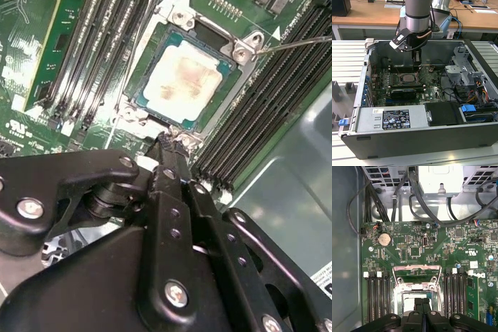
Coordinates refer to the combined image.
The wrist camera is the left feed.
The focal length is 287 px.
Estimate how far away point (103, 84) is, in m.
0.198
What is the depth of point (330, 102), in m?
0.196
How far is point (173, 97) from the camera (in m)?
0.195
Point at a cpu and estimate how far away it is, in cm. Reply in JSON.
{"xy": [187, 76], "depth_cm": 18.8}
